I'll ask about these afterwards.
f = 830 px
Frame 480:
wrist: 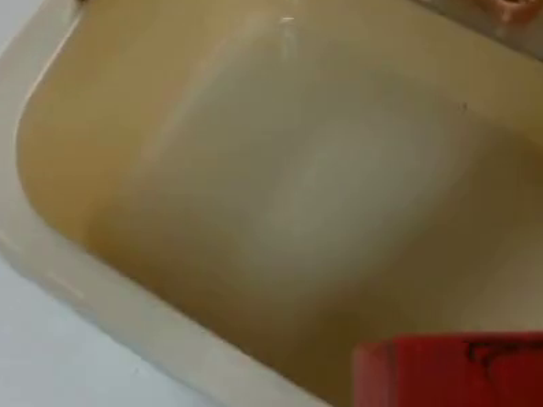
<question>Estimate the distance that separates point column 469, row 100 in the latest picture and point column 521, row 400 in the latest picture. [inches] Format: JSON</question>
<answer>{"answer_in": 16.2}</answer>
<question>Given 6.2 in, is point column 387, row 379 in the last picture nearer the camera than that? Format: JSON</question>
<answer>{"answer": true}</answer>
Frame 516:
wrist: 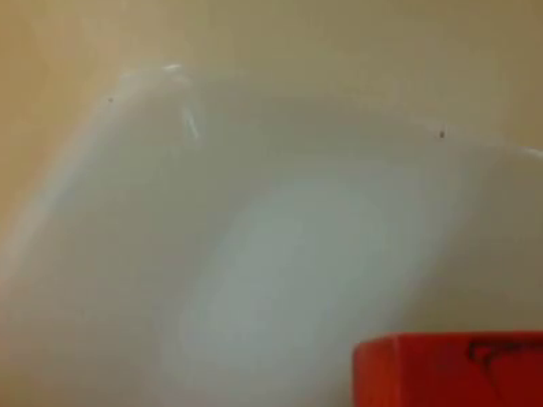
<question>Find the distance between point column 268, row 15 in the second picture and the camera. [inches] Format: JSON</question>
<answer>{"answer_in": 12.9}</answer>
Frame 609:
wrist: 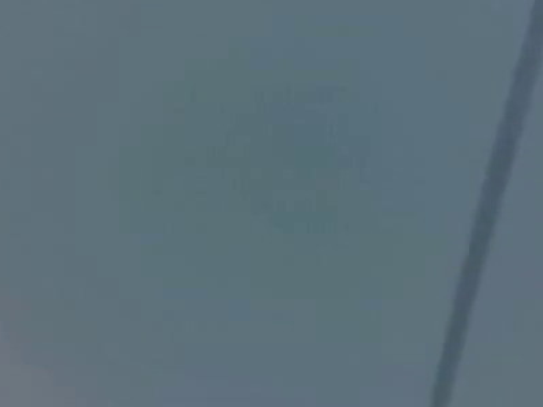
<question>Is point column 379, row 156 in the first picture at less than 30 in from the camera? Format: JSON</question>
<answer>{"answer": true}</answer>
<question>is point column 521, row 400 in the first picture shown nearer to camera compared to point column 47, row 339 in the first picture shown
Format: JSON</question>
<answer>{"answer": true}</answer>
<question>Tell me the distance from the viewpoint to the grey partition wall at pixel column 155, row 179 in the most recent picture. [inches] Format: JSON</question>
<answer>{"answer_in": 14.8}</answer>
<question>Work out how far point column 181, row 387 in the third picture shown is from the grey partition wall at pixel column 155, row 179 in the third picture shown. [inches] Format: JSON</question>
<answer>{"answer_in": 4.2}</answer>
